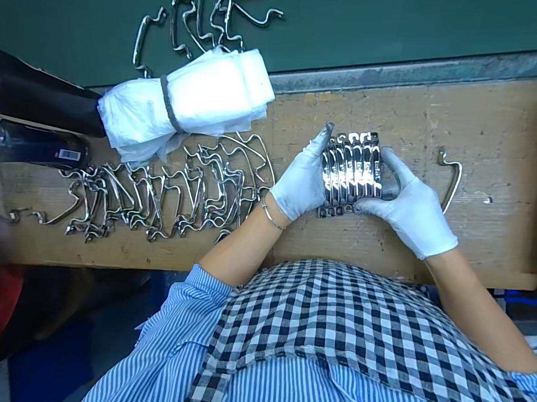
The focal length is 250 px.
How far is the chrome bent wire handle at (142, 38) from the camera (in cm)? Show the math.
Edge pixels: (162, 6), (144, 78)
True size ≈ 13.4 cm
Apparent size = √((162 - 144)² + (78 - 6)²) = 74 px
Depth = focal length · true size / apparent size = 250 · 13.4 / 74 = 45.3 cm
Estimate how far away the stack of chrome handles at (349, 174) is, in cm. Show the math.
Edge pixels: (340, 132), (340, 215)
True size ≈ 13.1 cm
Apparent size = 215 - 132 = 83 px
Depth = focal length · true size / apparent size = 250 · 13.1 / 83 = 39.5 cm
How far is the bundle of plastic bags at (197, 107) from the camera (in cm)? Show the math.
Edge pixels: (106, 137), (269, 78)
True size ≈ 29.2 cm
Apparent size = √((269 - 106)² + (137 - 78)²) = 173 px
Depth = focal length · true size / apparent size = 250 · 29.2 / 173 = 42.2 cm
